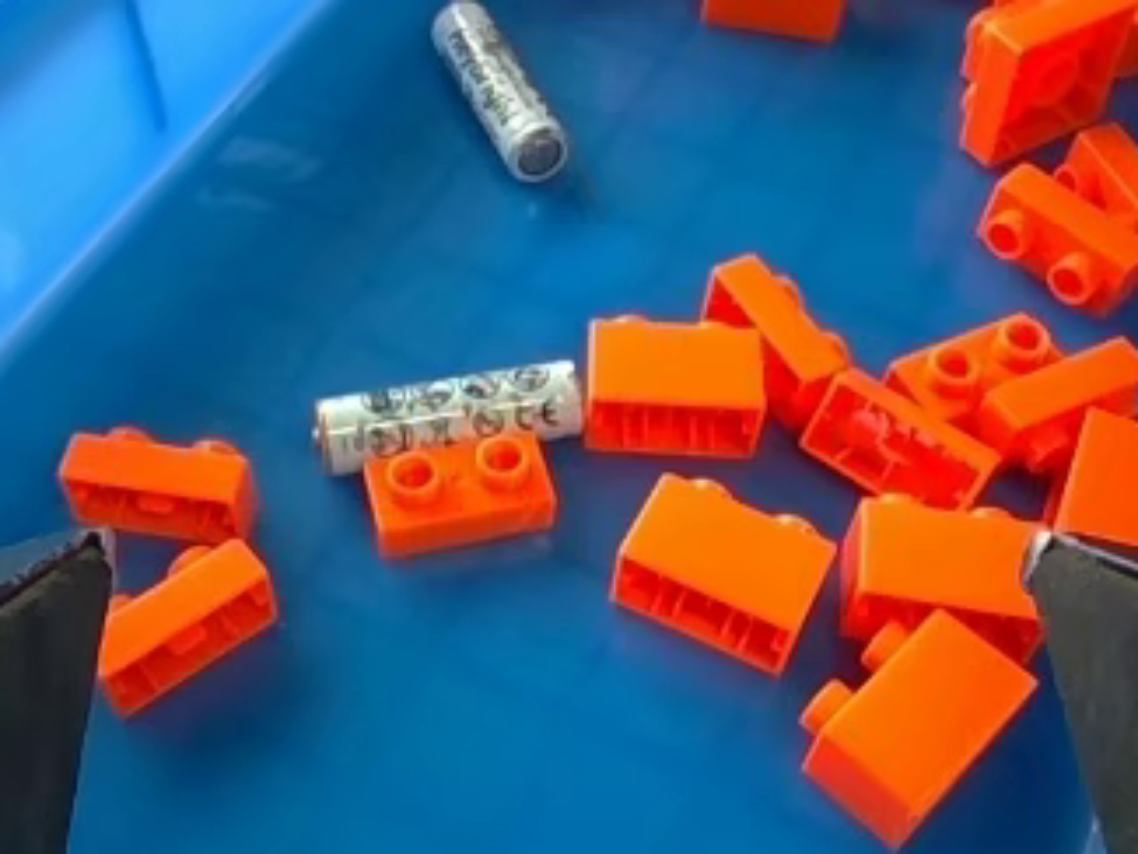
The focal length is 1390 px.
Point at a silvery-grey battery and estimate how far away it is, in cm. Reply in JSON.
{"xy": [526, 138], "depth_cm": 26.5}
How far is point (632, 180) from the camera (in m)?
0.275
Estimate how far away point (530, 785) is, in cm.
20.4
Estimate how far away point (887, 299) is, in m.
0.256
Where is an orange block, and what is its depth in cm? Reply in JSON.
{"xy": [723, 572], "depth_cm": 20.9}
